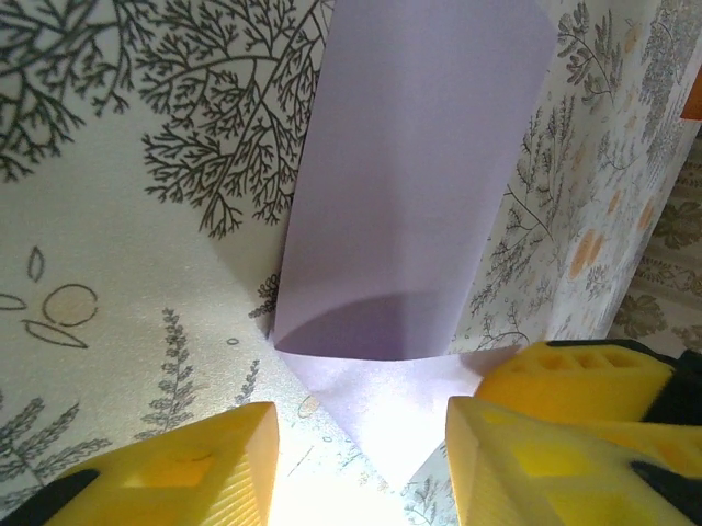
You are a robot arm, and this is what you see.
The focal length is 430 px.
> Left of the end effector or right of it, where's the paper at pixel (425, 101)?
right
> Measured only along the gripper's pointing direction, how far away from the fingertips is the paper at pixel (425, 101)? Report lengths in centimetres.
about 4.9 cm
> How big a vertical shift, in the gripper's own frame, aims the gripper at the paper at pixel (425, 101)? Report lengths in centimetres.
up 6.1 cm
